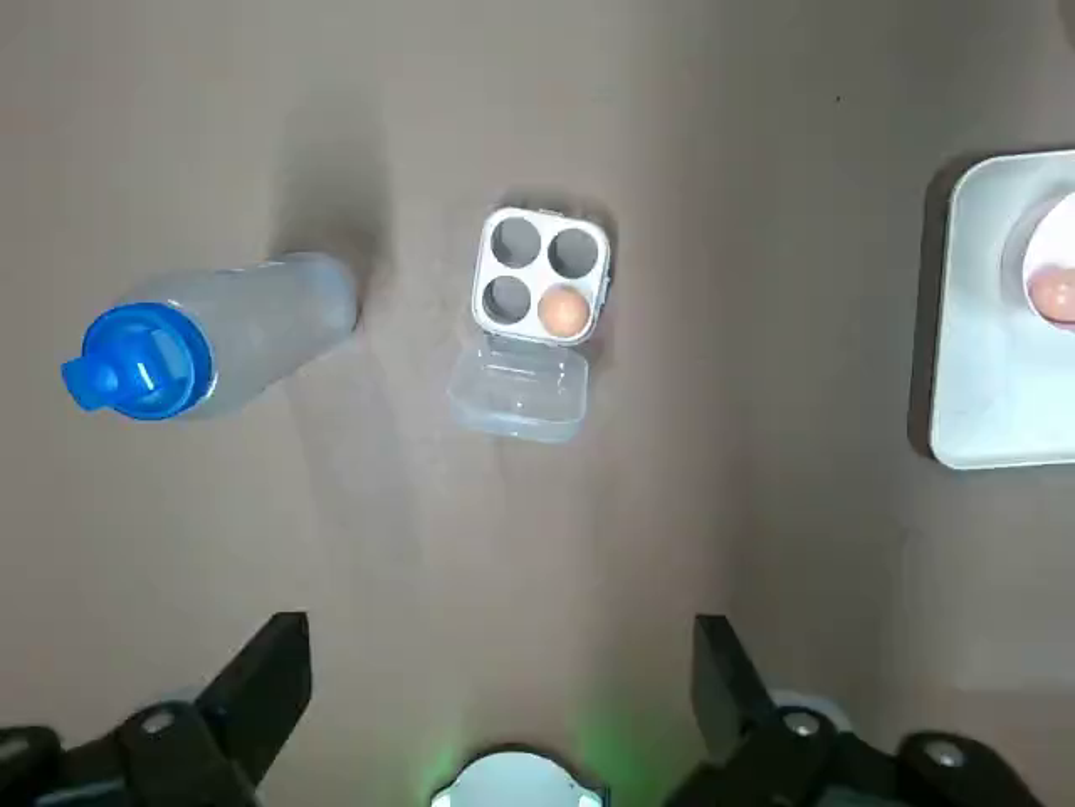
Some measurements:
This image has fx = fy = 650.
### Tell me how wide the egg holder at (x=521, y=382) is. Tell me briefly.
It's about 0.099 metres across.

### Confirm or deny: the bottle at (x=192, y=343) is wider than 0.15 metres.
no

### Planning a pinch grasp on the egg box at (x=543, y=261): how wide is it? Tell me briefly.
Just about 0.109 metres.

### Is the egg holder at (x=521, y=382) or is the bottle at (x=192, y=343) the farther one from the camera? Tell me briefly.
That would be the egg holder.

